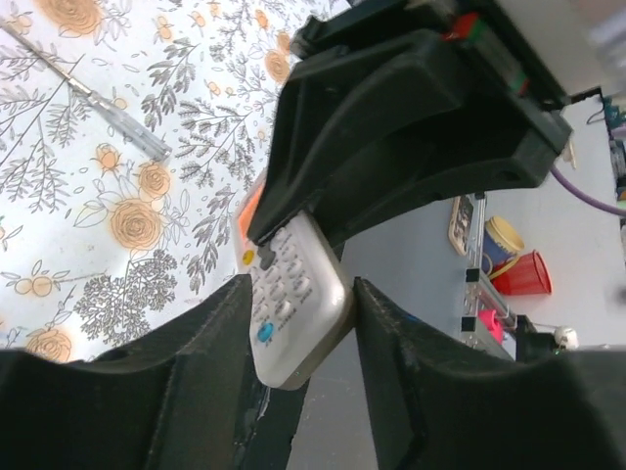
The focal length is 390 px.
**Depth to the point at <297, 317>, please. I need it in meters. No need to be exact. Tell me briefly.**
About 0.14 m from the camera.

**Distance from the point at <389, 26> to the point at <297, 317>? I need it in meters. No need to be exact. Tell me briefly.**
About 0.10 m, straight-line.

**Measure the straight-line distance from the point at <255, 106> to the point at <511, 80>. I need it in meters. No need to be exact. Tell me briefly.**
Around 0.34 m.

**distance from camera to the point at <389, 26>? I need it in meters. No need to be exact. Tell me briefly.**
Roughly 0.13 m from the viewpoint.

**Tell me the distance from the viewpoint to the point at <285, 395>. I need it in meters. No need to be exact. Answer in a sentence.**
I'd estimate 0.39 m.

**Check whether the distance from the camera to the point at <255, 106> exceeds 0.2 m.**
yes

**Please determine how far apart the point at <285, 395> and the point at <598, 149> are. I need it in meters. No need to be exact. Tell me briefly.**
~2.92 m

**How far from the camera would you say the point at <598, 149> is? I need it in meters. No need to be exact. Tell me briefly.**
Depth: 2.46 m.

